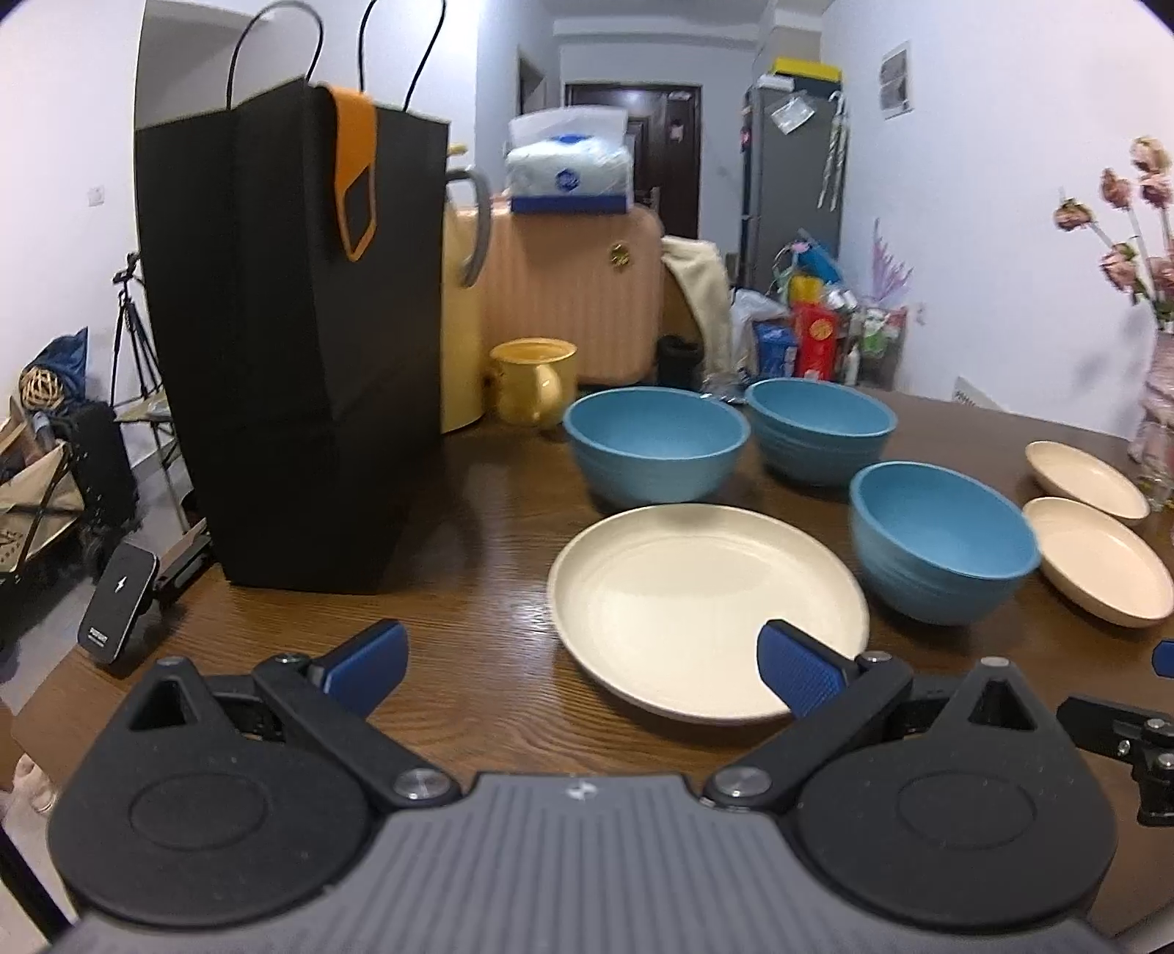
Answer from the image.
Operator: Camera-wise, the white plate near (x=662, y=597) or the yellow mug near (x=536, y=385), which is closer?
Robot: white plate
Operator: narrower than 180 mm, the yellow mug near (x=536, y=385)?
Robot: yes
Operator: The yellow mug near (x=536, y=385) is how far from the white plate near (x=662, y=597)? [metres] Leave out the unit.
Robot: 0.312
